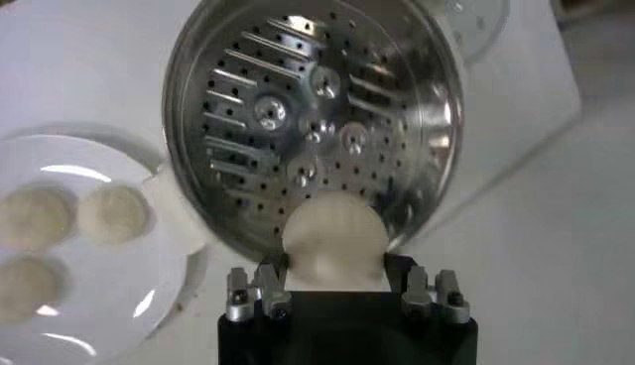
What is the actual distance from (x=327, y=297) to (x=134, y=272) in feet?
1.348

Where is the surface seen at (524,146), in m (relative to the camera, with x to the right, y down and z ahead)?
(0.388, -0.072, 0.617)

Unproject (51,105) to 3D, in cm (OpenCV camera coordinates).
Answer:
(-35.0, -10.1, 41.7)

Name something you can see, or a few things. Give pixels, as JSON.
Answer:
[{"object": "bun", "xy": [333, 241]}]

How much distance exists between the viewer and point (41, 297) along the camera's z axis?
1.443 ft

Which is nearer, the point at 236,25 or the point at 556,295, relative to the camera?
the point at 236,25

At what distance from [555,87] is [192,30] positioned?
0.657 m

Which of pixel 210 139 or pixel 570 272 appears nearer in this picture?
pixel 210 139

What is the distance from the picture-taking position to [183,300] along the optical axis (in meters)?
0.496

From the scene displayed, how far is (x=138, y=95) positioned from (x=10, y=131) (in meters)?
0.157

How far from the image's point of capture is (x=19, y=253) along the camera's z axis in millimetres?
425

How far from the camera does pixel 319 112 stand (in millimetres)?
354

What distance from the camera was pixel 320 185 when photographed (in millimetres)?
362

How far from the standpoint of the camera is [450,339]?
0.135 meters

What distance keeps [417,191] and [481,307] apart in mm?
300

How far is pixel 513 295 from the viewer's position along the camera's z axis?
526 millimetres

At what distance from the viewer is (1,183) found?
16.09 inches

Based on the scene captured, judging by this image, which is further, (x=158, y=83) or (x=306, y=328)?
(x=158, y=83)
